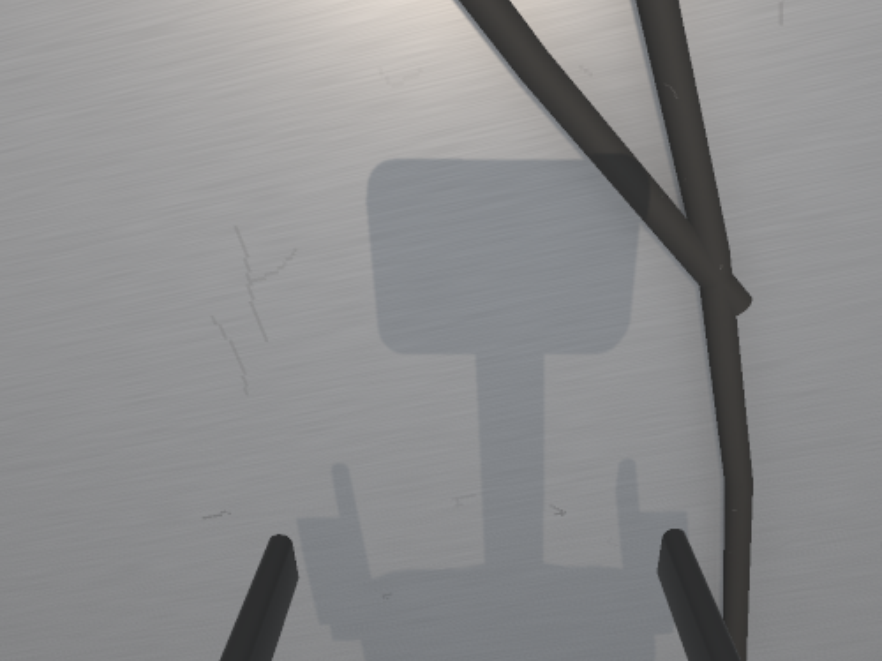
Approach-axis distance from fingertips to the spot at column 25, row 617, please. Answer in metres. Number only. 0.040
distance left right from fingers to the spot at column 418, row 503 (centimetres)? left by 1.4
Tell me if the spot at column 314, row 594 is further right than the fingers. No.
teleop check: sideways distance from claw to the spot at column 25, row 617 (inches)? left by 4.9
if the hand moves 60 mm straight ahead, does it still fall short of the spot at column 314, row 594 No.
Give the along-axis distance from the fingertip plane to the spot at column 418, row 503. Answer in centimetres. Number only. 3.9
